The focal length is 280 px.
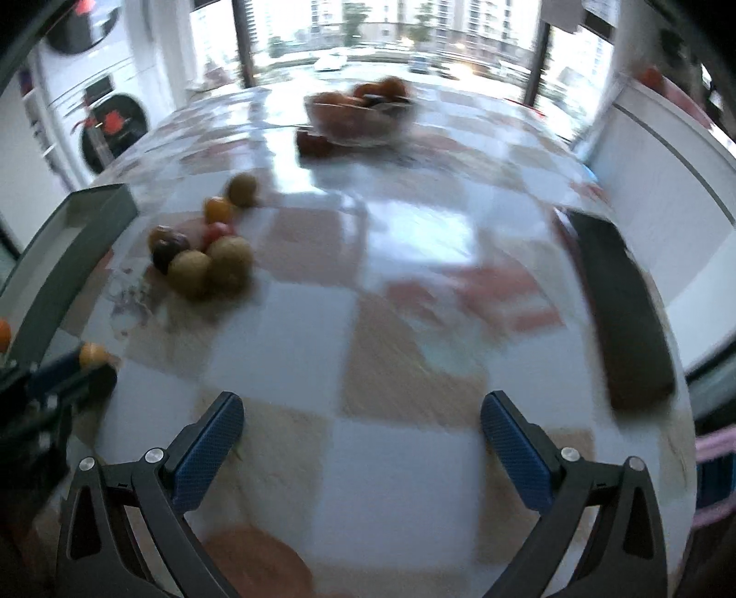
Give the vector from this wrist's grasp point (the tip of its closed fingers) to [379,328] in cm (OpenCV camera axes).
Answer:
(0.8, -2.9, 0.4)

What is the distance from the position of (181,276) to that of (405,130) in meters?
0.224

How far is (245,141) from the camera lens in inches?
10.32

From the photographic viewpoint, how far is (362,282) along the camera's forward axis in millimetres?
149

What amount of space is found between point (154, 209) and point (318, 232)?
17.8cm

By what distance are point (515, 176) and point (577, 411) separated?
0.699 feet

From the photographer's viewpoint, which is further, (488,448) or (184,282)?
(184,282)

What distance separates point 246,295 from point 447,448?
0.125 metres

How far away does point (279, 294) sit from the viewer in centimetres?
14.5

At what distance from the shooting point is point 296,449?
10.4 cm

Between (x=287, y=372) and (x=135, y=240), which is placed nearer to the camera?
(x=287, y=372)

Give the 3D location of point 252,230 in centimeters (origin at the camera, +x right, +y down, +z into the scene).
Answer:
(-7.3, -5.6, 17.4)

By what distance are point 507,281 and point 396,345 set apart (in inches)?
3.10

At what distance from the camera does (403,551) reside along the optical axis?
8.1 cm

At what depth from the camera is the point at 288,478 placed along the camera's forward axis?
0.098 meters

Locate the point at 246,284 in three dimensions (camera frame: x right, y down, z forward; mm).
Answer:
(-65, -17, 150)

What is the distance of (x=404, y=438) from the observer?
4.20 inches

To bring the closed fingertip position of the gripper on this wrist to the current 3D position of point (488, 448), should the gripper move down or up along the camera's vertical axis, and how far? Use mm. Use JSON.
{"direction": "down", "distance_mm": 21}

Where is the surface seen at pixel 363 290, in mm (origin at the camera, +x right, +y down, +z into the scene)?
(1, -12, 146)

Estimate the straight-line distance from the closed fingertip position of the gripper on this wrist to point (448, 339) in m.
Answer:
0.048

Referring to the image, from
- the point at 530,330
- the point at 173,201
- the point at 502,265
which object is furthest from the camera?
the point at 173,201

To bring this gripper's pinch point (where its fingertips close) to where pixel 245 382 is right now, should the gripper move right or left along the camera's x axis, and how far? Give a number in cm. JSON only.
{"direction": "left", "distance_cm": 5.4}

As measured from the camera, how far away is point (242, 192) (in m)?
0.175

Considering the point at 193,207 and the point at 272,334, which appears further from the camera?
the point at 193,207

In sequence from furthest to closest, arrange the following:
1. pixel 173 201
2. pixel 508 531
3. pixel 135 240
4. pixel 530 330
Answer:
pixel 173 201
pixel 135 240
pixel 530 330
pixel 508 531

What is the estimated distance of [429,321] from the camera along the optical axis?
13.5cm

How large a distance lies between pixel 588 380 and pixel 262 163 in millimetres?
300
